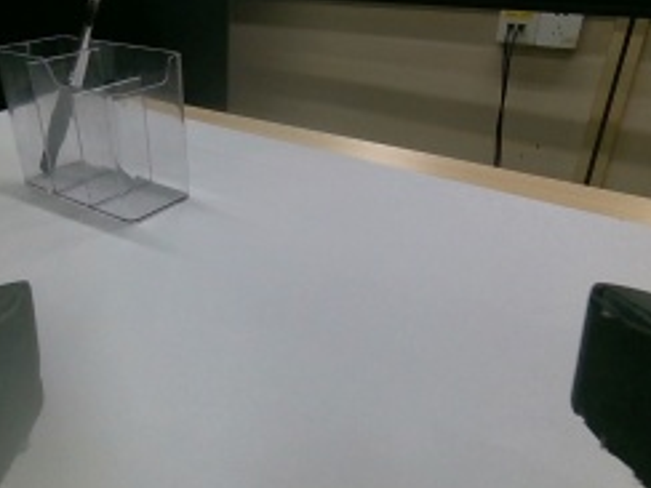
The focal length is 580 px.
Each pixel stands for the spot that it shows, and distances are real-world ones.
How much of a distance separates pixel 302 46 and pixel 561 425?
5.086 ft

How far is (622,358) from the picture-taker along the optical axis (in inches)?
3.37

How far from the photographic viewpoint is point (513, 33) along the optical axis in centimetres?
139.2

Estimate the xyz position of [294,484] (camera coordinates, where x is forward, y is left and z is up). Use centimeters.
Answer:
(20.4, 1.1, -8.6)

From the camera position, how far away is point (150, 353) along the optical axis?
0.262 meters

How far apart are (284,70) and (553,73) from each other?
714 mm

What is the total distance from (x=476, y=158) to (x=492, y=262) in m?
1.268

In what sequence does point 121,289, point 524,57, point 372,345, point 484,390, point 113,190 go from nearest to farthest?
point 484,390 < point 372,345 < point 121,289 < point 113,190 < point 524,57

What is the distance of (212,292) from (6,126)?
0.379 m

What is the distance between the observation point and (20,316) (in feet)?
0.256

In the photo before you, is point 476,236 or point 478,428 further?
point 476,236

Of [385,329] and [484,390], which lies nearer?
[484,390]

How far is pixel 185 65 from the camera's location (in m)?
1.316

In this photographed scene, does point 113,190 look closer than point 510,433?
No

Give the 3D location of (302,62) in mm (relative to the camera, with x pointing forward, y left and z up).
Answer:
(1667, 69, 513)

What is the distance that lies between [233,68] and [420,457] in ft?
5.607

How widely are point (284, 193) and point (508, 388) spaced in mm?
224

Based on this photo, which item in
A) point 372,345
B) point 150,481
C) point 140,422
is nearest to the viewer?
point 150,481

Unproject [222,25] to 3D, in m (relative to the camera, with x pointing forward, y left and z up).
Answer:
(1.381, 0.248, 0.522)

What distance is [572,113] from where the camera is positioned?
4.691 ft

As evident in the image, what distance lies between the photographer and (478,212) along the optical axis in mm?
408

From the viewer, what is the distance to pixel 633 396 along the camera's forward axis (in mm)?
84

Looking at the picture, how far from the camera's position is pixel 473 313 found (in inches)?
11.93
